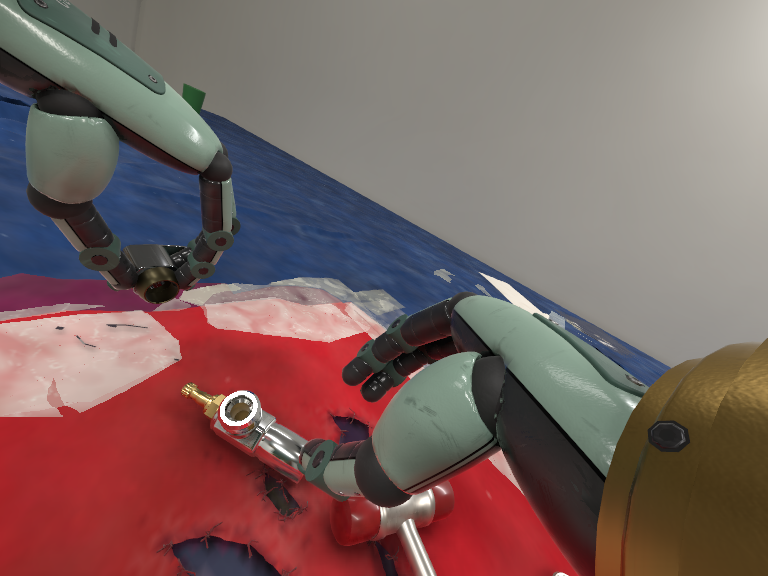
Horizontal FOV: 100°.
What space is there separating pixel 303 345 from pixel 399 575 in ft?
0.547

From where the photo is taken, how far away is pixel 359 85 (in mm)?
1356

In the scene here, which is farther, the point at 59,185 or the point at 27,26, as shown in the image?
the point at 59,185

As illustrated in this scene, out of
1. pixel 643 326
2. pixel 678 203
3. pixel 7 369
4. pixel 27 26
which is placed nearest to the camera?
pixel 27 26

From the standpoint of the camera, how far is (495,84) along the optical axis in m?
1.095

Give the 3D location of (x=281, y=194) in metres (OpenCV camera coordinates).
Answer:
(-0.236, -0.215, 0.742)

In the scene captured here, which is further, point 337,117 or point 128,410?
point 337,117

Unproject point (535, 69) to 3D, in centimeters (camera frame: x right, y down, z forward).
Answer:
(48.6, -70.0, 103.3)

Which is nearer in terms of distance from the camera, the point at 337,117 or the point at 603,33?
the point at 603,33

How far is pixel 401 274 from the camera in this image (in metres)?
0.590

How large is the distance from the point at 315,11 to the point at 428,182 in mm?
962

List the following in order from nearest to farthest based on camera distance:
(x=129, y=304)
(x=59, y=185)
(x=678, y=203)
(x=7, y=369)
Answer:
(x=59, y=185) → (x=7, y=369) → (x=129, y=304) → (x=678, y=203)

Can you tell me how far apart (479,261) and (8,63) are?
3.704 feet

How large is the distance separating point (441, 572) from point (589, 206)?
1108 millimetres

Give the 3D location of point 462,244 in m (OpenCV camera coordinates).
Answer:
(0.294, -0.163, 1.207)

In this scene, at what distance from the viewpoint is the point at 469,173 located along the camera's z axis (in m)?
1.168

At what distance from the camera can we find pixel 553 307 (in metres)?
0.959

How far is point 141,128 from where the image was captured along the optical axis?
0.122 meters

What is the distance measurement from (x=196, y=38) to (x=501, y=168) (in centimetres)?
194.8

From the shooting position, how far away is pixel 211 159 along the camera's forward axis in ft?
0.471

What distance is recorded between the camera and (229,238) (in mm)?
173

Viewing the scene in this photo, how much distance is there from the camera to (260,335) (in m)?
0.259

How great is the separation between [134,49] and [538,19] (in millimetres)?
2594
